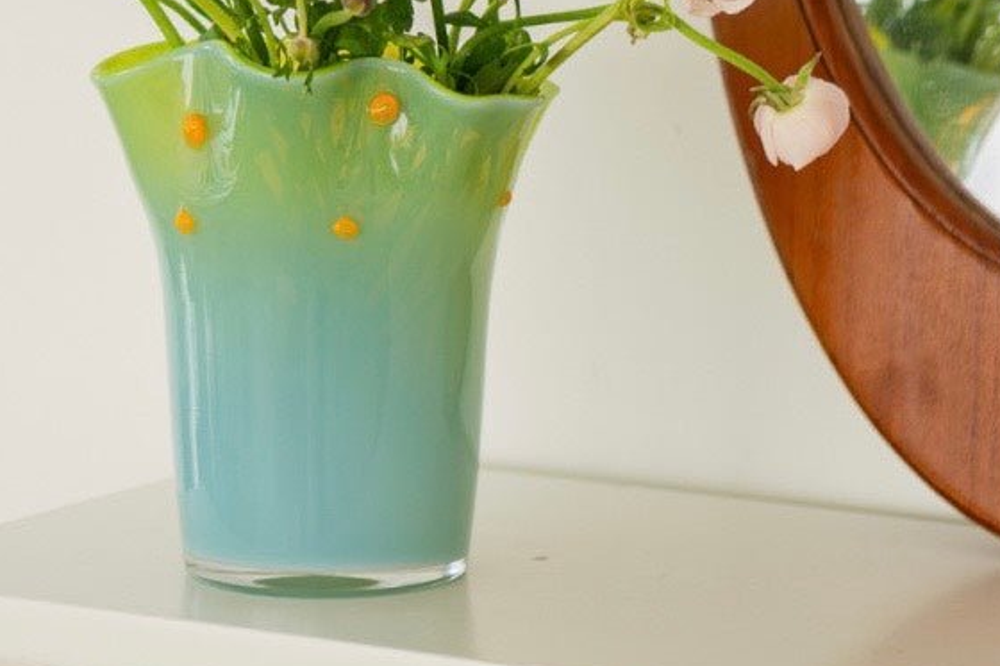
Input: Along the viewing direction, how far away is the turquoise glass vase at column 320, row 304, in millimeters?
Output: 1222 mm
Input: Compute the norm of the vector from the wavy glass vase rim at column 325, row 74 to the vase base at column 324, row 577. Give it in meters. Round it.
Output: 0.19 m
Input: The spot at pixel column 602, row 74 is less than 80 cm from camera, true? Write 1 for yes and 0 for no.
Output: 0
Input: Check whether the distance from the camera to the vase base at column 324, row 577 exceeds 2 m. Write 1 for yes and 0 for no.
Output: 0
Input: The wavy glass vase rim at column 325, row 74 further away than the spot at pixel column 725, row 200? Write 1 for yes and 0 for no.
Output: 0
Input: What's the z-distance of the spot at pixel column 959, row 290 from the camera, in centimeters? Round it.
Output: 127 cm
